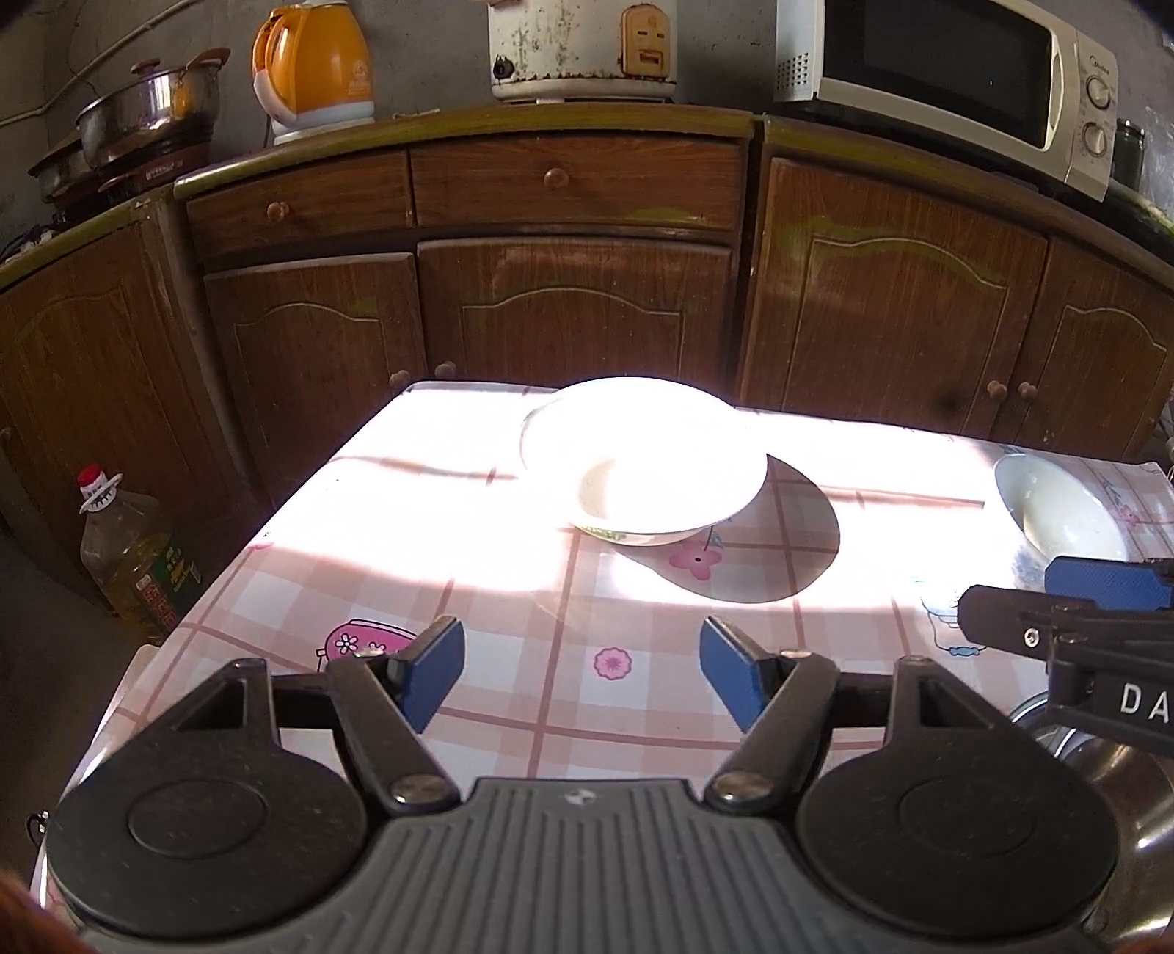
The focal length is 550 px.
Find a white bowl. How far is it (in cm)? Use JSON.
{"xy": [646, 461], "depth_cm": 37.5}
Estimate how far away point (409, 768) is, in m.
0.065
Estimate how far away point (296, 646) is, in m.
0.260
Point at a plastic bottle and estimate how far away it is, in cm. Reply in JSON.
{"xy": [132, 555], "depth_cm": 60.1}
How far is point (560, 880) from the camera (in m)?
0.046
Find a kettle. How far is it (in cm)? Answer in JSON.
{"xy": [328, 74], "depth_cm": 52.6}
